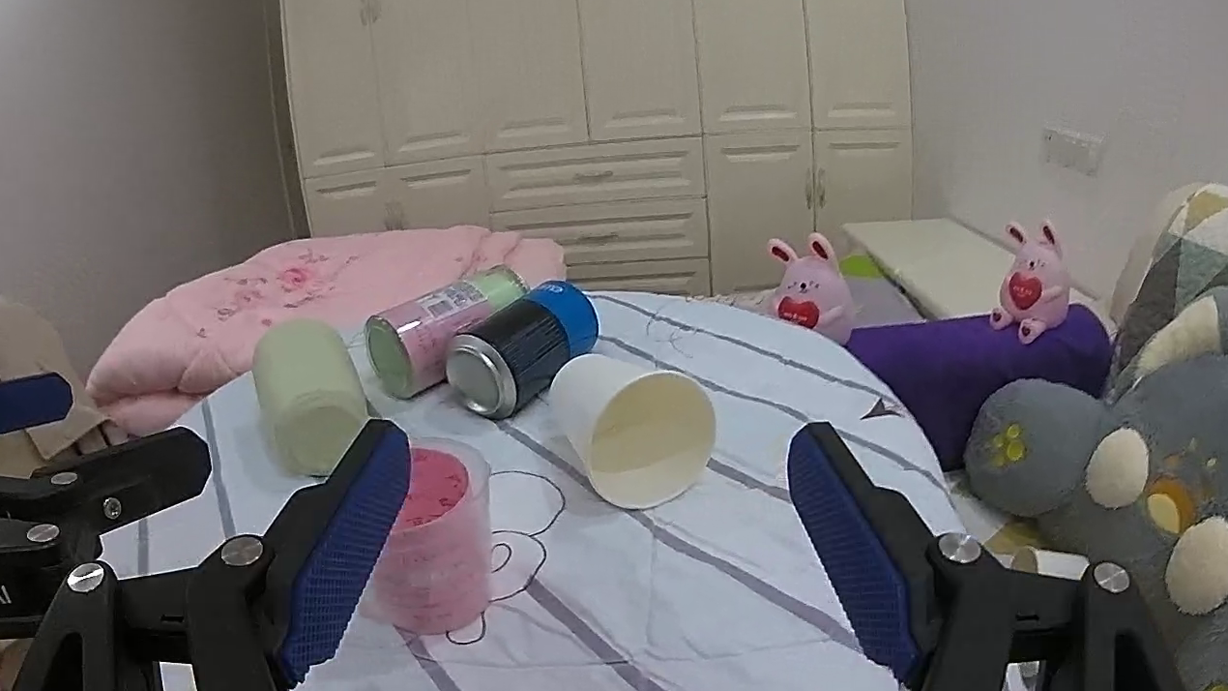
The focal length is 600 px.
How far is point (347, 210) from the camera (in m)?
2.239
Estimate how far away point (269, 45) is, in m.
3.164
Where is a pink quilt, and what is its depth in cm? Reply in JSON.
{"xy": [196, 339], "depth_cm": 95.1}
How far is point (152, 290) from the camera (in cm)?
229.6
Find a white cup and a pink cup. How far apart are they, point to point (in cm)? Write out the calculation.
White cup: at (636, 426), depth ≈ 28.8 cm
Pink cup: at (432, 570), depth ≈ 20.3 cm
Difference across the image ≈ 9.1 cm
Depth difference = 28.8 - 20.3 = 8.5 cm
Total distance = √(difference across the image² + depth difference²) = √(9.1² + 8.5²) = 12.5 cm
